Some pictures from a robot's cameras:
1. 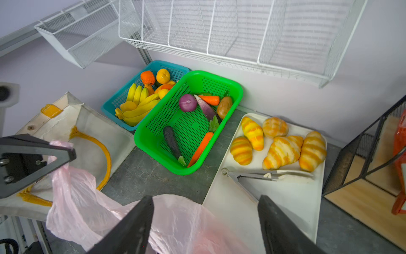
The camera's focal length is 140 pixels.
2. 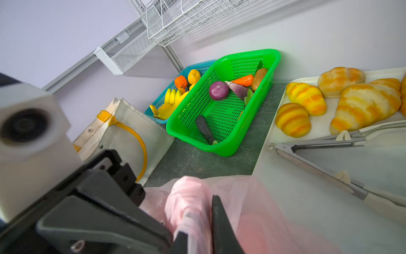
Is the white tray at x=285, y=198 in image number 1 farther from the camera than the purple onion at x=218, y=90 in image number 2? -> no
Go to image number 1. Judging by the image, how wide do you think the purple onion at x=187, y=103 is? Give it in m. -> 0.074 metres
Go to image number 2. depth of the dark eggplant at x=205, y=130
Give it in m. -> 0.455 metres
